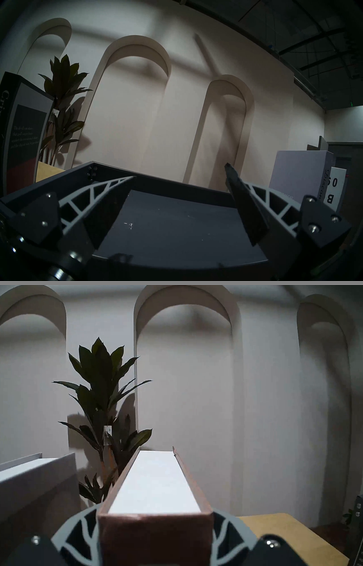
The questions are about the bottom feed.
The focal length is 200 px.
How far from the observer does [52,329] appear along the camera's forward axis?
1.490m

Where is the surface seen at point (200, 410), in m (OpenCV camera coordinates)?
(0.159, -0.126, 1.680)

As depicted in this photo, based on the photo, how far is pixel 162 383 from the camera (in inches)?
64.51

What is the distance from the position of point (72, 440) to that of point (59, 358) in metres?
0.690

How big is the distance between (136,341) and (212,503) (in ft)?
4.830

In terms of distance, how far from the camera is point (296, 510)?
180.5cm

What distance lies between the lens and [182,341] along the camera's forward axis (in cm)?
165.8

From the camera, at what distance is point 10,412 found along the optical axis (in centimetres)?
143.1

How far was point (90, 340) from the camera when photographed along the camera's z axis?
1367 millimetres

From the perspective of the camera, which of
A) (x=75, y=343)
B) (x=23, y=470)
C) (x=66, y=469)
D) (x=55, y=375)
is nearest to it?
(x=23, y=470)

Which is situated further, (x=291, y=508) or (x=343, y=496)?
(x=343, y=496)

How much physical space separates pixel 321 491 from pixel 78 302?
2.654 metres

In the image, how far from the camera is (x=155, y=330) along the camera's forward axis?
5.340 feet

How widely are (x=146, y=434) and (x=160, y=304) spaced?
1093mm

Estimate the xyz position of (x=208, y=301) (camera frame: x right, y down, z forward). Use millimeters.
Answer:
(239, -1040, 1688)

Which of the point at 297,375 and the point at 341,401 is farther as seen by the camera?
the point at 341,401

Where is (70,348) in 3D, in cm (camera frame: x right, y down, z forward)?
(-78.0, -56.2, 134.3)

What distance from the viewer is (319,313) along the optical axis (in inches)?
72.95

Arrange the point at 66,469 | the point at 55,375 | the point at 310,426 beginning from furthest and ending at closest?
the point at 310,426 > the point at 55,375 > the point at 66,469

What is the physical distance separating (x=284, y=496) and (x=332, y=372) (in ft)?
4.187

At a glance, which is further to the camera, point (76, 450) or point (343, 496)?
point (343, 496)

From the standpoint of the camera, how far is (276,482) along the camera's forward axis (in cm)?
158.7

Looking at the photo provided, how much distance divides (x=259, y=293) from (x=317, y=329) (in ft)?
2.480
